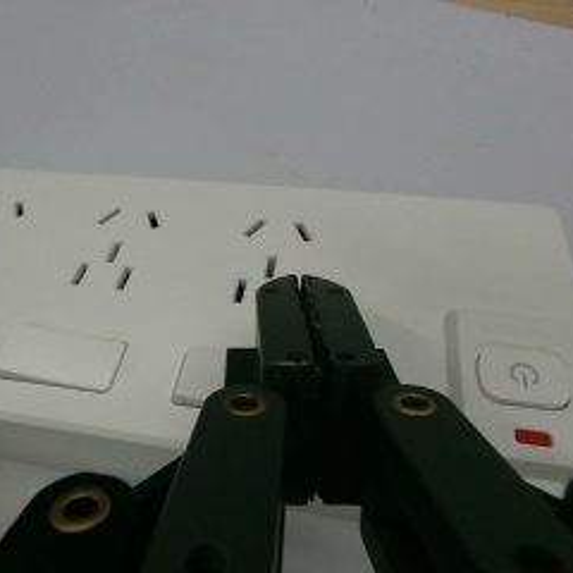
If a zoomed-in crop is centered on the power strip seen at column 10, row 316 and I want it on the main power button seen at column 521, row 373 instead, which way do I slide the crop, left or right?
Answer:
right
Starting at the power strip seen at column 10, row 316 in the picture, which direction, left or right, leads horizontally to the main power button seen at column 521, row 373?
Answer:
right
